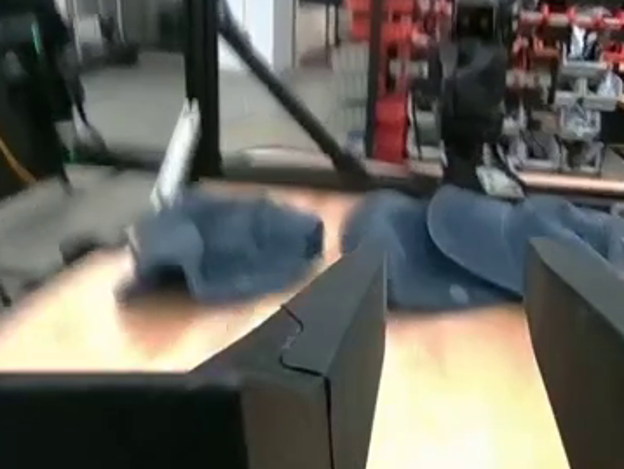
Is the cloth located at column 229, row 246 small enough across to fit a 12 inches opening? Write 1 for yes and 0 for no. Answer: 1
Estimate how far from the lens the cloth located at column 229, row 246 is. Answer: About 20.5 inches.
